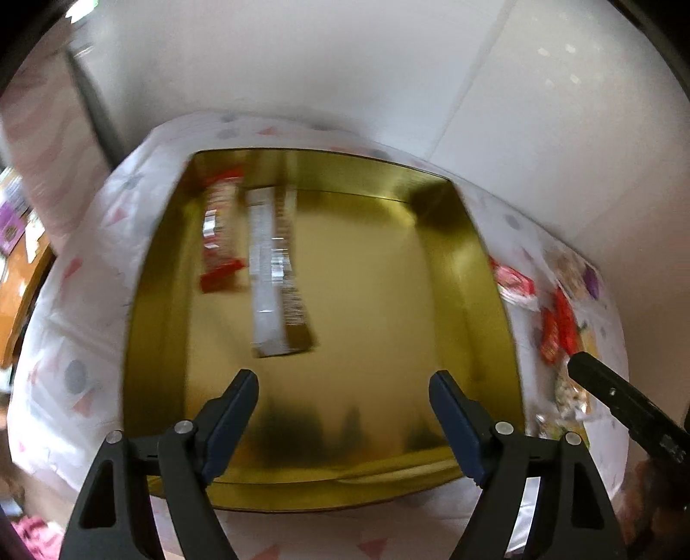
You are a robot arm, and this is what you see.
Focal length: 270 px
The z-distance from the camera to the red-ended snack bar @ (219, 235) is 21 cm.
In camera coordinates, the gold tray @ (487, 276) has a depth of 21 cm.
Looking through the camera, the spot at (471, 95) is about 25 cm away.
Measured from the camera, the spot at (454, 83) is 24 cm away.
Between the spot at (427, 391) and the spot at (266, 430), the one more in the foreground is the spot at (266, 430).
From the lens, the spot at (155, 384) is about 15 cm away.
